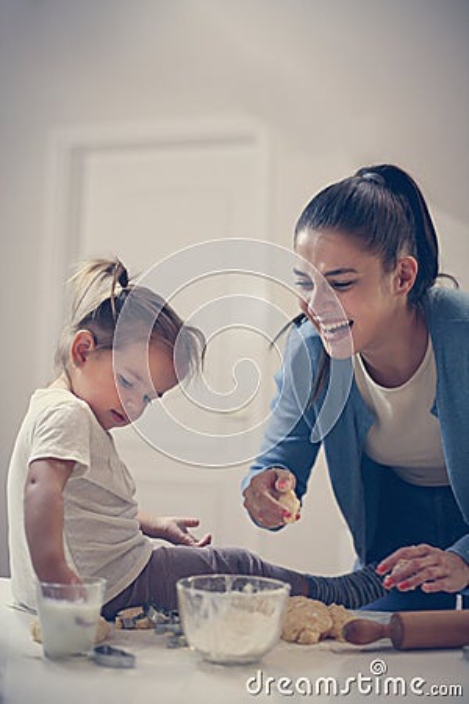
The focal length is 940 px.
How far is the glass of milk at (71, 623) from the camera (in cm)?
90.6
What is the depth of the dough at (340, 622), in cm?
100.9
